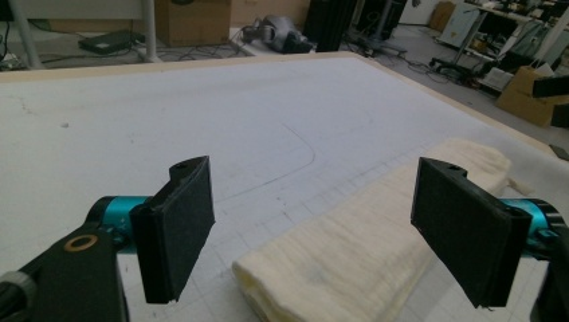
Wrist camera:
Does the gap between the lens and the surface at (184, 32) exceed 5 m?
No.
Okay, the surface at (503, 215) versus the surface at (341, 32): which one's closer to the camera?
surface at (503, 215)
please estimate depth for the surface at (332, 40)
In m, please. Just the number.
1.38
